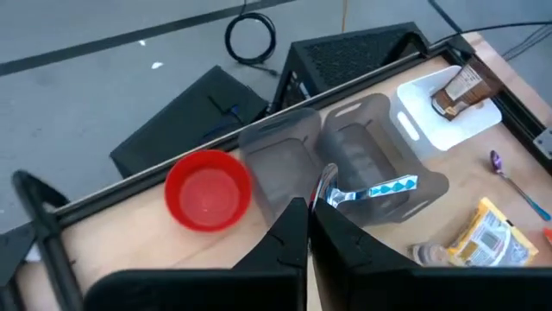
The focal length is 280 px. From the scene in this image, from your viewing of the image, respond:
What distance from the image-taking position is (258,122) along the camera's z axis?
413mm

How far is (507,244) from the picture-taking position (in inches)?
18.22

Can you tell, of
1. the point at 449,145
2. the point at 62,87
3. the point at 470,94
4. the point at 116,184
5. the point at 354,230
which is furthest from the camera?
the point at 62,87

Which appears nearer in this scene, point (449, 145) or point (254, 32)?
point (449, 145)

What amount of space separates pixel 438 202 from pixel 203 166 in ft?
1.392

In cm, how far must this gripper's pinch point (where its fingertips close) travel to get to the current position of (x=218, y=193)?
33.7

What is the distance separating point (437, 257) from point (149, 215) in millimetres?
423

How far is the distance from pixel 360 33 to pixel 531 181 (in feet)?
2.473

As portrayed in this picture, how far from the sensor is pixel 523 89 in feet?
2.289

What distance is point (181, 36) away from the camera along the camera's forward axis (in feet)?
5.266

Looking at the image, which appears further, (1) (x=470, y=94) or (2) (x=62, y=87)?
(2) (x=62, y=87)

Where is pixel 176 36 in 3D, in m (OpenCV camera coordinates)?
(-0.585, -0.698, 1.596)

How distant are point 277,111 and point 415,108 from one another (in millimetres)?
768

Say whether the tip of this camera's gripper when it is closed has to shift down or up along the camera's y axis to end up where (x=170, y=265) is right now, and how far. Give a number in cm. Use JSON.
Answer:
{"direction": "down", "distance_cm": 12.7}

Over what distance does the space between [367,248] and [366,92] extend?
1.830 ft

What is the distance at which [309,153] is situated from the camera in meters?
0.494

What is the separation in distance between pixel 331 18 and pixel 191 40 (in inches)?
38.91

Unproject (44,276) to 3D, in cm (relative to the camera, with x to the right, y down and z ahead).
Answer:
(-28.3, 14.2, 33.4)

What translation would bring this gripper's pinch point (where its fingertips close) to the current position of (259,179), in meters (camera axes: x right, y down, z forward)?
(-0.041, 0.015, 0.346)

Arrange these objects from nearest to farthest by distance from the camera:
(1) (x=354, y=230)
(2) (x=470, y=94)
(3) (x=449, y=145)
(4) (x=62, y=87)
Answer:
1. (1) (x=354, y=230)
2. (3) (x=449, y=145)
3. (2) (x=470, y=94)
4. (4) (x=62, y=87)

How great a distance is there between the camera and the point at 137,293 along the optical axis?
0.036 m

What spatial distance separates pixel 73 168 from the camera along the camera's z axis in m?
1.194

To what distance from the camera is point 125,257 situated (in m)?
0.371

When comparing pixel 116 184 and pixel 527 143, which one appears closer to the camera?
pixel 116 184

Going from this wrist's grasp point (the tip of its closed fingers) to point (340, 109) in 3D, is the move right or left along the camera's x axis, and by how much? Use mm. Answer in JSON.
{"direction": "right", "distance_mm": 91}

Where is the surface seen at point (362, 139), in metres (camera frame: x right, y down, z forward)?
(0.160, -0.036, 0.531)

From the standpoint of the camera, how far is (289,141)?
1.625ft
